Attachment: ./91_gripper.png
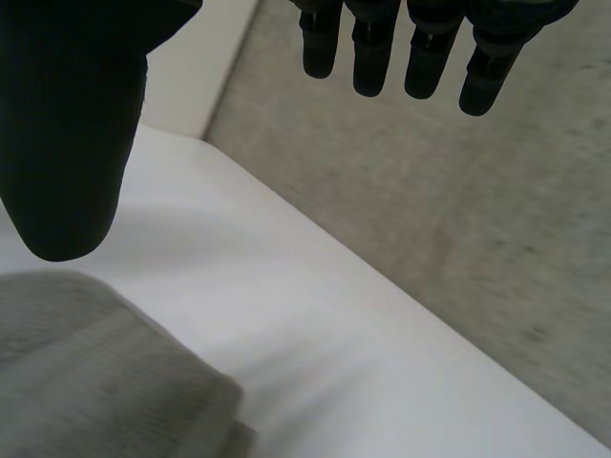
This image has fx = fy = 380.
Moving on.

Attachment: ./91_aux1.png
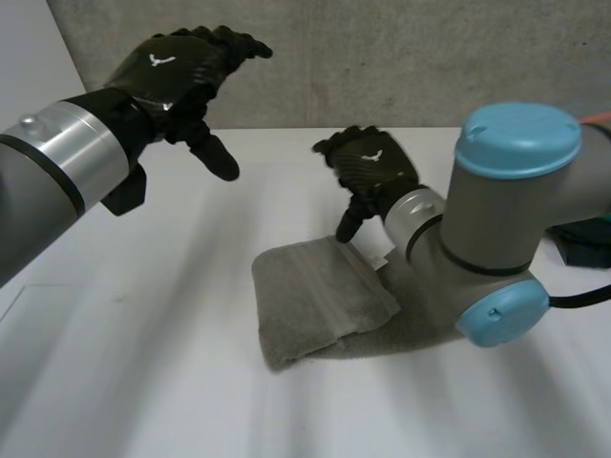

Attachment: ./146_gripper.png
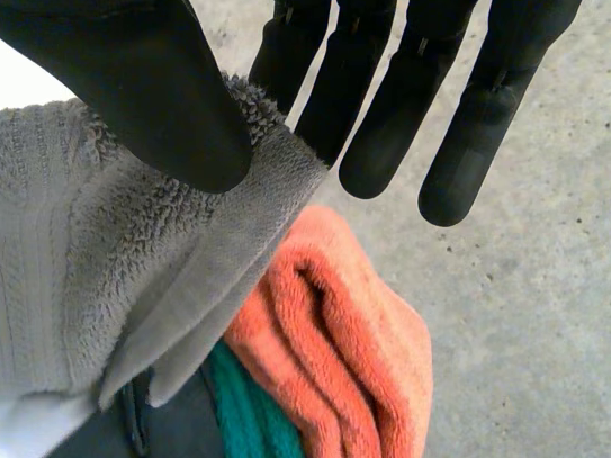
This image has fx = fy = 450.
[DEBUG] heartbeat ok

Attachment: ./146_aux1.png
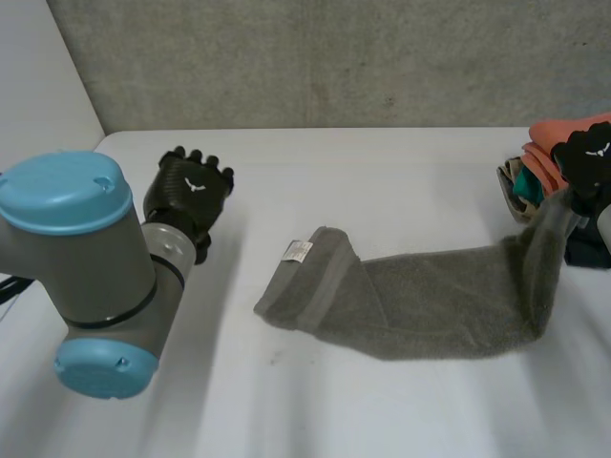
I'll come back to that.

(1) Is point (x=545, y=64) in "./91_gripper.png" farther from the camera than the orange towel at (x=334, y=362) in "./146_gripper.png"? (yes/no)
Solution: yes
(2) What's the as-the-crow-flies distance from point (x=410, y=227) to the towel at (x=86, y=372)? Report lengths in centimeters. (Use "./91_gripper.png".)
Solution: about 52.8 cm
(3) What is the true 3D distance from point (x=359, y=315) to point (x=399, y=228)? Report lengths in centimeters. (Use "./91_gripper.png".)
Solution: about 22.7 cm
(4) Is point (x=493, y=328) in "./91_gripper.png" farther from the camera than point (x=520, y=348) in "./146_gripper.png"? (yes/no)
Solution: no
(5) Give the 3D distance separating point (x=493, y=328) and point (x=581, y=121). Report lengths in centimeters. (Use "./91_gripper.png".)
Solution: about 31.7 cm
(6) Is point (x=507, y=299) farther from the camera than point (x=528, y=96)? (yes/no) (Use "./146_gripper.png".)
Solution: yes
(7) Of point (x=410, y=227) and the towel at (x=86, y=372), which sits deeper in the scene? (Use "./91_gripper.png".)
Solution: point (x=410, y=227)
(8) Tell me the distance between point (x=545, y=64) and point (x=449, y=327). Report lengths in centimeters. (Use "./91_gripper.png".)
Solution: about 41.0 cm
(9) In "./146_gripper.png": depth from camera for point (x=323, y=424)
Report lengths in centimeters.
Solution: about 23.8 cm
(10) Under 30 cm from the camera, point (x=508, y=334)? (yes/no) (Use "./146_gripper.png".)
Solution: no
